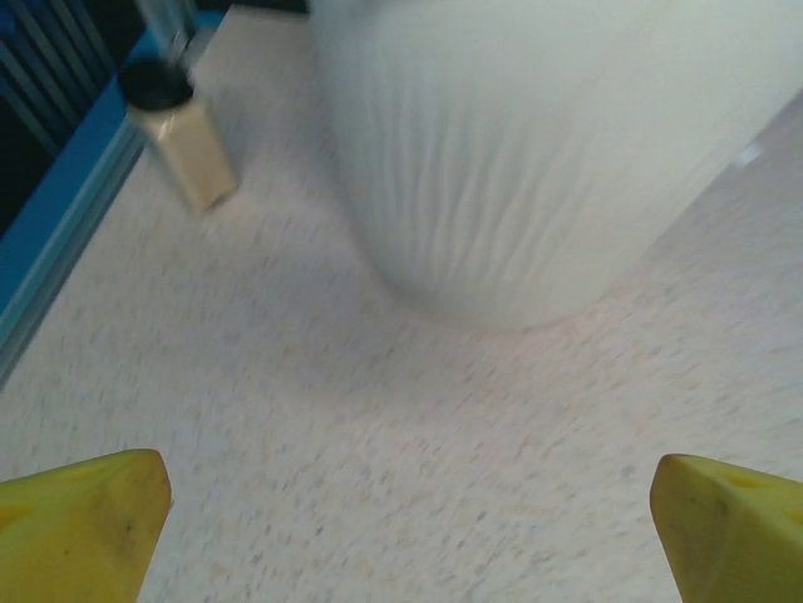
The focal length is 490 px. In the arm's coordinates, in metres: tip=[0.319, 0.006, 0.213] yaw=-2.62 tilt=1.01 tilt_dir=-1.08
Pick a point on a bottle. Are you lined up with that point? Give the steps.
Bottle: at (166, 107)
Going straight down, the gripper lands at: (388, 553)
Offset right in the picture ≈ -0.146 m
Offset up in the picture ≈ 0.236 m
Picture right, in the arm's axes = (cos(yaw), sin(yaw)) = (cos(-2.62), sin(-2.62)) = (-0.867, -0.498)
Picture up, in the arm's axes = (-sin(yaw), cos(yaw)) = (0.498, -0.867)
Move = offset right × picture right + offset up × picture up = -0.146 × (-0.867, -0.498) + 0.236 × (0.498, -0.867) = (0.244, -0.132) m
Target = tip + move = (0.319, 0.006) + (0.244, -0.132) = (0.563, -0.126) m
Length of the move = √(0.244² + (-0.132)²) = 0.277 m
Lined up (within 0.02 m)? 0.277 ≥ 0.02, so no
